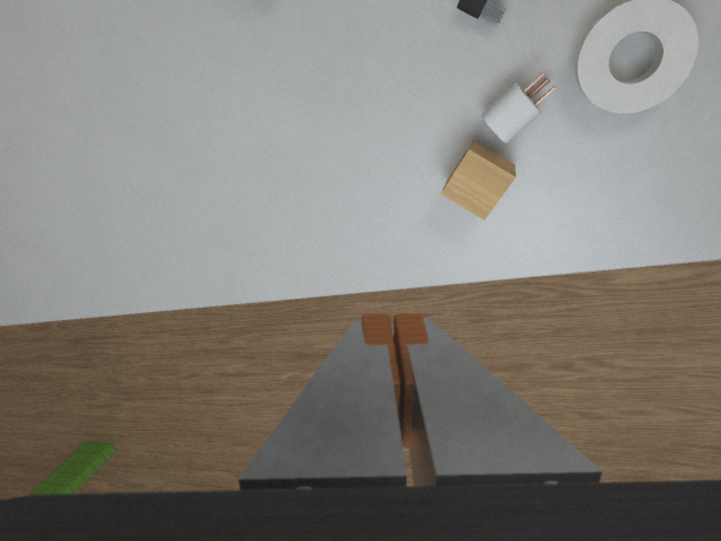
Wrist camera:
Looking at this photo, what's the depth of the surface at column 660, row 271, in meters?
1.066 meters.
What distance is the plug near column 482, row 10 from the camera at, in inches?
12.6 inches.
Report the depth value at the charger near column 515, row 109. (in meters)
0.327 meters.
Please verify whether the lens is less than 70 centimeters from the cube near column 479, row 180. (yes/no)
Yes.
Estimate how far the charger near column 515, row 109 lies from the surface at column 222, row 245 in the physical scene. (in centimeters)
32.5 centimeters.
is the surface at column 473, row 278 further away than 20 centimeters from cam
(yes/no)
Yes.
